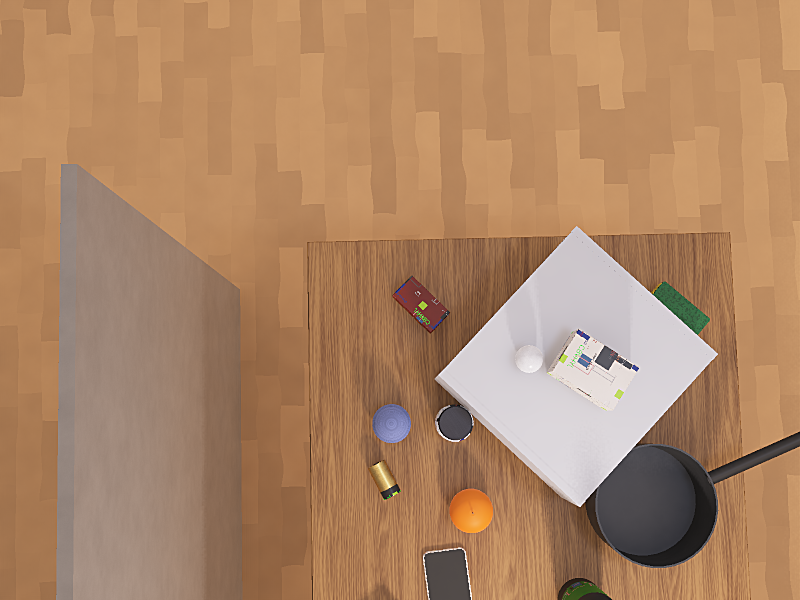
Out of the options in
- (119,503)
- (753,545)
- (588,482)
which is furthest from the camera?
(753,545)

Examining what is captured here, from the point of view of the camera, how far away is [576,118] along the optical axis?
2.714 metres

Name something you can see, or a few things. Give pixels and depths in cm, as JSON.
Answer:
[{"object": "battery", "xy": [384, 479], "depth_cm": 181.9}]

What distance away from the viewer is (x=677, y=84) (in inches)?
107.20

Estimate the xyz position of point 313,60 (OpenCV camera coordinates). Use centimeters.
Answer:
(-22.1, -61.3, 273.0)

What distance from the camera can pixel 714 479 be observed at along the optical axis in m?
1.737

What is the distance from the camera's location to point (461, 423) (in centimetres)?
176.7

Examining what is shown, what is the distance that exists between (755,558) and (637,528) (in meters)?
0.916

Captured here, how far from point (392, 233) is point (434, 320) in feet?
2.827

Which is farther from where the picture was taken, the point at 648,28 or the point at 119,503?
the point at 648,28

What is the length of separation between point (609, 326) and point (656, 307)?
81mm

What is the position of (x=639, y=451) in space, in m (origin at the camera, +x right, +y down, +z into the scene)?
(0.416, 0.263, 1.853)

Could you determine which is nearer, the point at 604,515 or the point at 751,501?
the point at 604,515

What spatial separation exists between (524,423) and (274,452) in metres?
1.099

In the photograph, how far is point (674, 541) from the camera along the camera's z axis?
1.836m

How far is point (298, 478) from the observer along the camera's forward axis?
8.591 feet

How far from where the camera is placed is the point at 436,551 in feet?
6.007

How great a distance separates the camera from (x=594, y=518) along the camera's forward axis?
176.1cm
